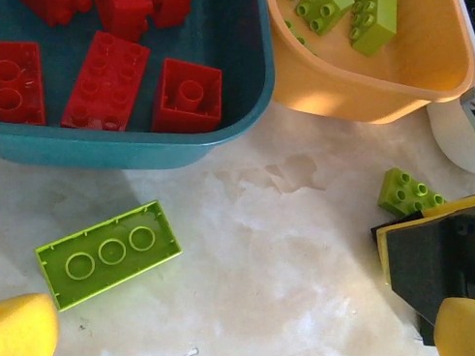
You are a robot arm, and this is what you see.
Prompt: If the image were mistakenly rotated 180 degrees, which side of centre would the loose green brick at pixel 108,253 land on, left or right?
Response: right

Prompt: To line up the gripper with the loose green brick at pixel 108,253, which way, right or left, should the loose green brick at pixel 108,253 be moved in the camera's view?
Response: right

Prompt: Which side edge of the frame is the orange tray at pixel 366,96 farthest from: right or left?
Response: left

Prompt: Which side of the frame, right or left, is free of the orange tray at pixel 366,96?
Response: left

